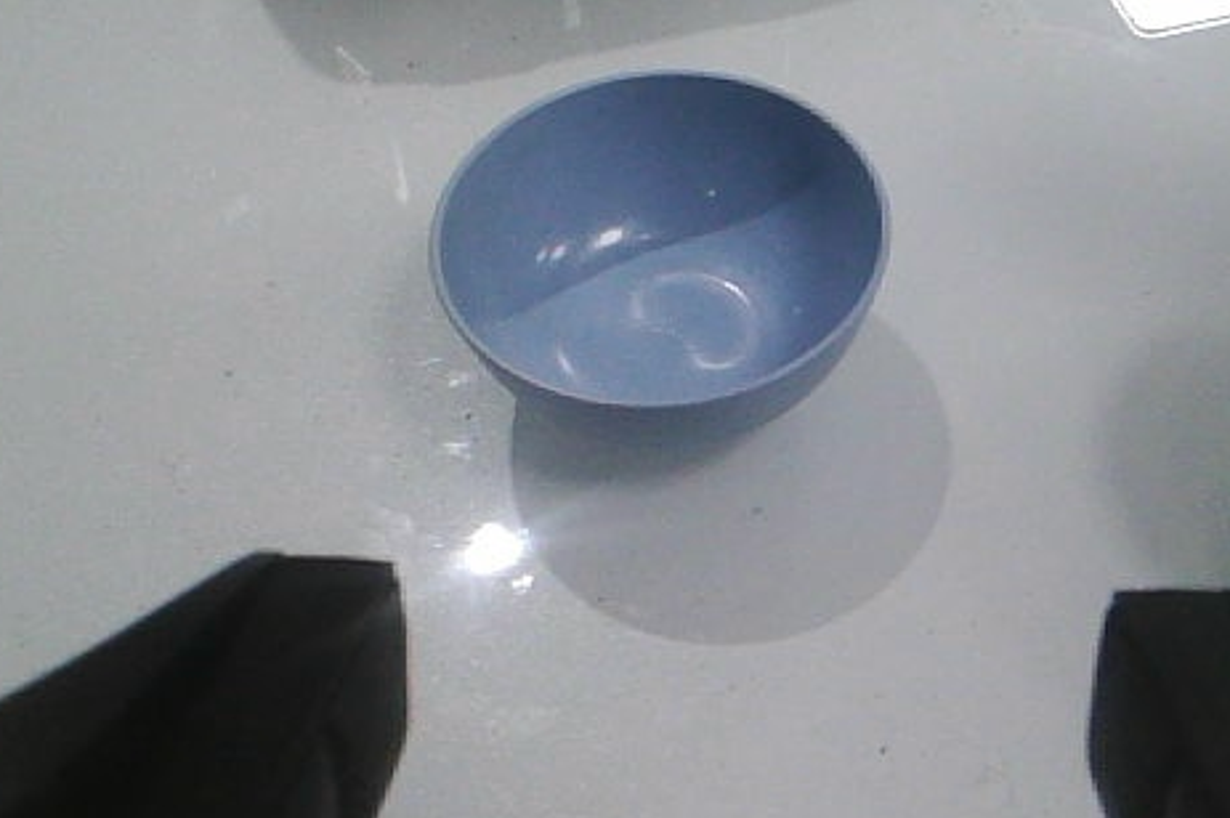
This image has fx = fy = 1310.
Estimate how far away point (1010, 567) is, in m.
0.375
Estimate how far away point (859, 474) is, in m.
0.395
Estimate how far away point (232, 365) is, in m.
0.426
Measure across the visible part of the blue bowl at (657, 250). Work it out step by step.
Real size ~ 13.1 cm
Opposite edges: (433, 239), (882, 260)
Size in pixels = sqrt((882 - 433)**2 + (260 - 239)**2) = 449 px
